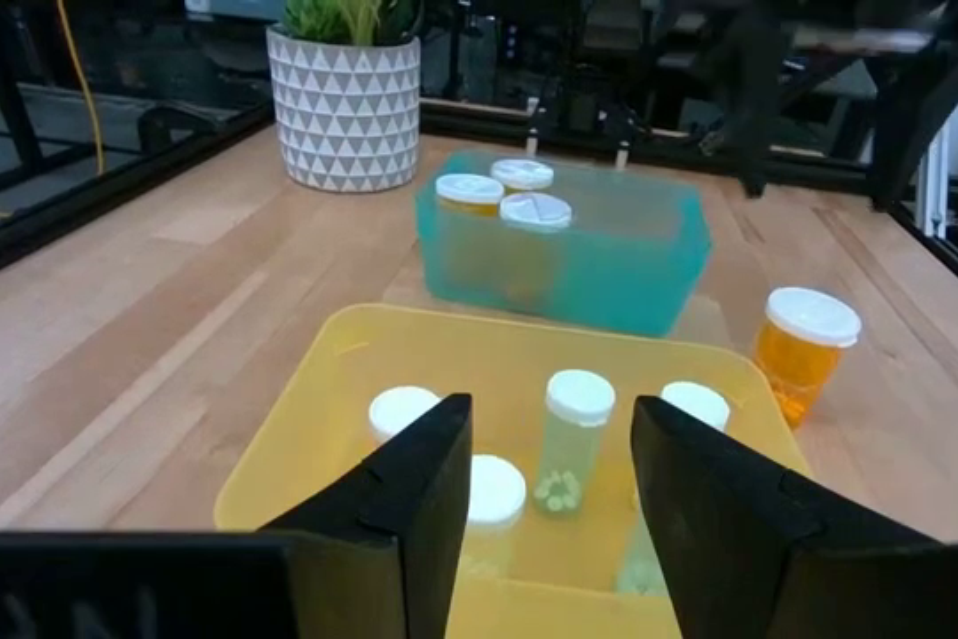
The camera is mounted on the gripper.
[request] From this camera angle, which side of the green plant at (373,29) should you avoid searching to find the small bottle at (581,393): right or left? Answer in JSON.
[reply] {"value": "left"}
[request] Suppose the frame gets spun around a half turn. Would the small bottle at (581,393) then be to the right or left of the green plant? Answer in JSON.
[reply] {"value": "left"}
